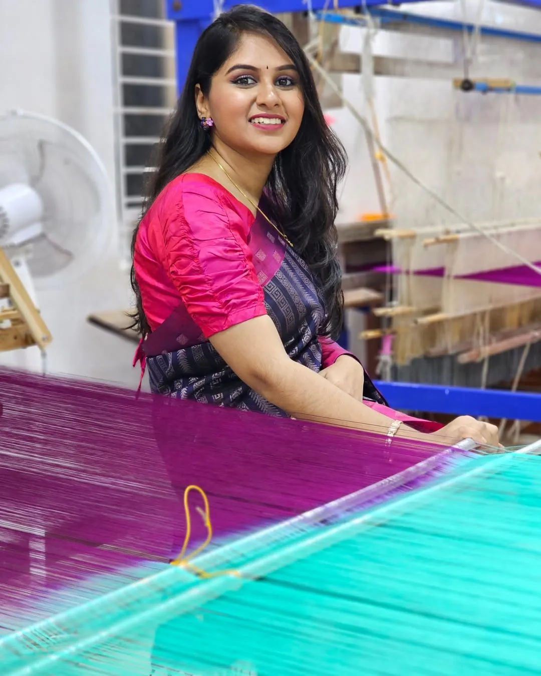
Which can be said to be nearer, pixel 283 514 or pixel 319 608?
pixel 319 608

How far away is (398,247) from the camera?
3459 mm

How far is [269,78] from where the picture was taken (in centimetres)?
140

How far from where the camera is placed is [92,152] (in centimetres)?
293

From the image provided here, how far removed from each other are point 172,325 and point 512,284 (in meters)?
2.61

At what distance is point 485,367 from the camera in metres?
3.67

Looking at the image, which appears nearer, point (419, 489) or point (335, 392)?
point (419, 489)

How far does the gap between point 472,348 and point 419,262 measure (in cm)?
46

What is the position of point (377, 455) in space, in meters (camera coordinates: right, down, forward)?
(0.14, 0.15, 1.12)

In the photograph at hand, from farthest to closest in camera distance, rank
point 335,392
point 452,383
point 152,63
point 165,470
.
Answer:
1. point 152,63
2. point 452,383
3. point 335,392
4. point 165,470

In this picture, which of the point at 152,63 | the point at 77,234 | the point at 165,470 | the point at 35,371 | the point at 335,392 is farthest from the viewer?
the point at 152,63

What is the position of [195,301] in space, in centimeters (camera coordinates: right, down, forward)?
(-11, -5, 128)

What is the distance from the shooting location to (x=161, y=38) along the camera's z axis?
4621mm

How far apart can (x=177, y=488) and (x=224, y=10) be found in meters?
2.52

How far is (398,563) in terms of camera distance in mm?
841

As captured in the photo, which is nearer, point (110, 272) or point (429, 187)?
point (429, 187)

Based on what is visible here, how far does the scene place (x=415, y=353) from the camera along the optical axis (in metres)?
3.55

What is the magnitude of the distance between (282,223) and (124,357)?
3.25 m

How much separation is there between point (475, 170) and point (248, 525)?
2.93 metres

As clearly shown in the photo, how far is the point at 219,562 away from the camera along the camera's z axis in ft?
2.79

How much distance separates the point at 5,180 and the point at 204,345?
72.0 inches

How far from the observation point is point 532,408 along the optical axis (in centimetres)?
253

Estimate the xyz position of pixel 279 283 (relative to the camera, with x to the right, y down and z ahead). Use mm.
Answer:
(15, -89, 1448)
